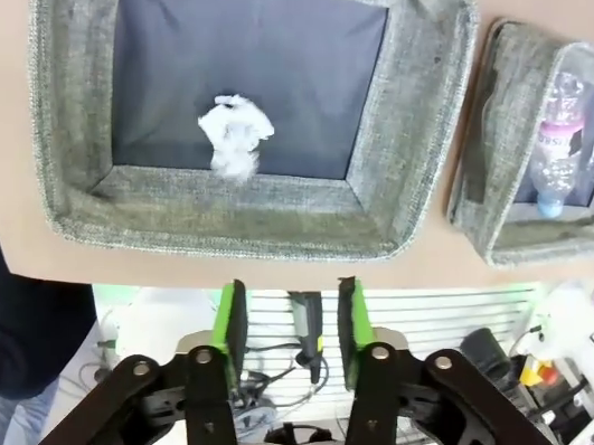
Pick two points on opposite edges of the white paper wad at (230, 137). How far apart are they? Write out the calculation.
Actual span ≈ 6.4 cm
Endpoints: (215, 171), (248, 99)
Span in pixels = √((248 − 215)² + (171 − 99)²) = 79 px
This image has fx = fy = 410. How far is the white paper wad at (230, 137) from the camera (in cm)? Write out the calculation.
Depth = focal length × actual span ÷ span in pixels = 410 × 6.4 ÷ 79 = 33.2 cm
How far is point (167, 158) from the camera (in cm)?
33.4
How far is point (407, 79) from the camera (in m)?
0.316
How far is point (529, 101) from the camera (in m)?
0.260
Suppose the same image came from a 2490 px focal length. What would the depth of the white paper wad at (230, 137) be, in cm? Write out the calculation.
Depth = focal length × actual span ÷ span in pixels = 2490 × 6.4 ÷ 79 = 201.7 cm
